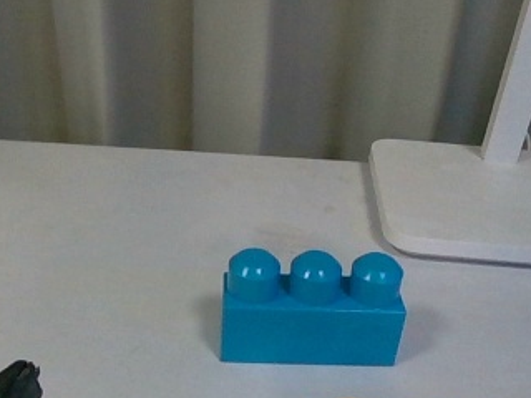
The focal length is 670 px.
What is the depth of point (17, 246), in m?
0.443
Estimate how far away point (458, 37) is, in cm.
57.6
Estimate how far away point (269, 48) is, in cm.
58.1
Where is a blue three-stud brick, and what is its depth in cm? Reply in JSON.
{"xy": [311, 314], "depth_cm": 33.9}
